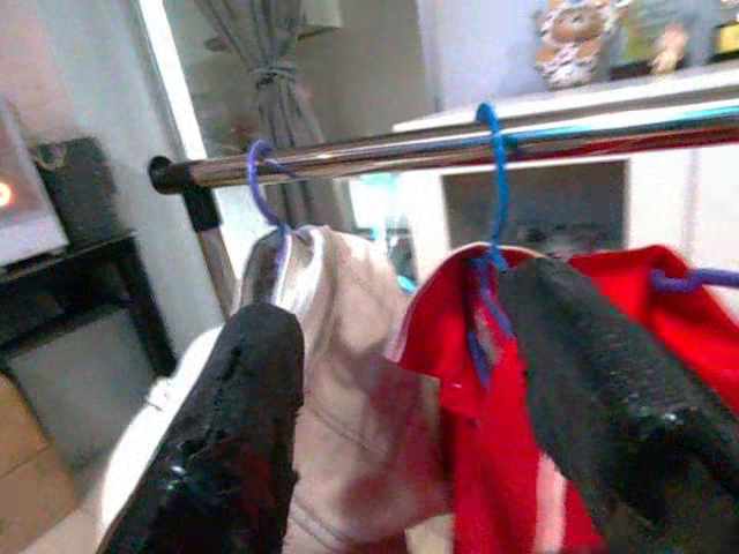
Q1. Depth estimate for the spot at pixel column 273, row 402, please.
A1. ~7.5 cm

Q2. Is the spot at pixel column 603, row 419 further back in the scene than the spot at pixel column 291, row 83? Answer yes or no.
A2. no

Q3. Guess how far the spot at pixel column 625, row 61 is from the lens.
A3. ~90.3 cm

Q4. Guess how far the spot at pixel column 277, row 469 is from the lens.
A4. ~7.1 cm

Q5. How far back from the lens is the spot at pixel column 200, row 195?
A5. ~40.9 cm

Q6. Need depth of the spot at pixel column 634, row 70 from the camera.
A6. ~88.9 cm

